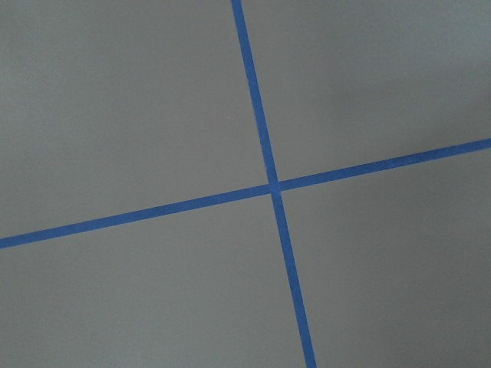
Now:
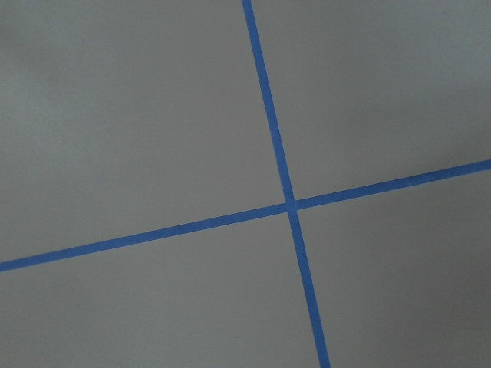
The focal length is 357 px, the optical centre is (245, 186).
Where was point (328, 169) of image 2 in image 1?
[313, 150]
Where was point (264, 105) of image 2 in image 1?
[247, 81]
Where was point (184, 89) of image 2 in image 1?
[162, 61]
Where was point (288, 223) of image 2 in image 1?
[271, 204]
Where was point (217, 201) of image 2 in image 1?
[198, 181]
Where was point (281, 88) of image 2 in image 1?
[266, 63]
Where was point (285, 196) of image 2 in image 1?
[268, 177]
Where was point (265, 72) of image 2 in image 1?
[249, 45]
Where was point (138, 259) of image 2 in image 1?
[115, 242]
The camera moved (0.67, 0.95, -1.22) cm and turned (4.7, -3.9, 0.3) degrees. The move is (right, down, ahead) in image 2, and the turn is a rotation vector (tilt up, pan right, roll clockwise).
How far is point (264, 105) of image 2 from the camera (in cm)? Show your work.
In image 1: (247, 81)
Lens distortion: small
Without the rotation = (247, 81) rotated by (-4.7, 3.9, -0.3) degrees = (271, 112)
Parallax in x = 271 - 264 = 7 px, too small to triangulate
Depth by eye ~ 37.7 cm
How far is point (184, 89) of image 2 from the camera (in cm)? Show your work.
In image 1: (162, 61)
Lens distortion: small
Without the rotation = (162, 61) rotated by (-4.7, 3.9, -0.3) degrees = (188, 95)
Parallax in y = 95 - 89 = 6 px, too small to triangulate
Depth by eye ~ 38.6 cm
